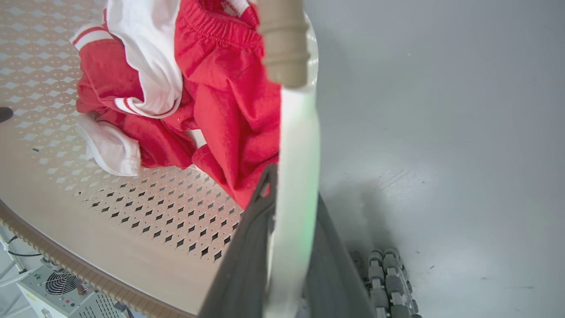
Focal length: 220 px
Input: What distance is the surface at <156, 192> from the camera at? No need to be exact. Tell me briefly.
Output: 23 cm from the camera.
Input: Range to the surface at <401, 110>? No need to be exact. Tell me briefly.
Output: Maybe 29 cm.
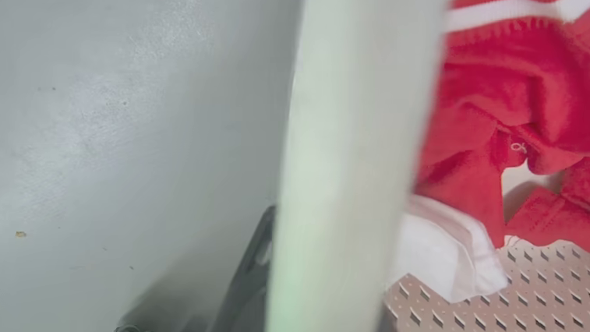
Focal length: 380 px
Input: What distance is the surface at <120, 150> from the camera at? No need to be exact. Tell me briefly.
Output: 30 cm from the camera.
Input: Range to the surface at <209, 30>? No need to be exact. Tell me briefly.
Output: Maybe 28 cm.
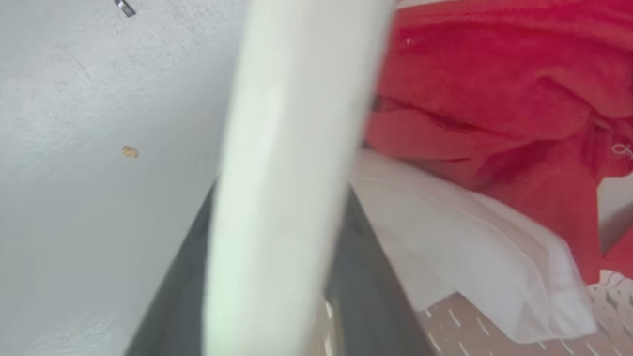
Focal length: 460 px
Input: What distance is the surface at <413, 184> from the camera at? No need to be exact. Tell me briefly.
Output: 19 cm from the camera.
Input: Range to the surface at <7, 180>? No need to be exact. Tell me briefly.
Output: Maybe 21 cm.
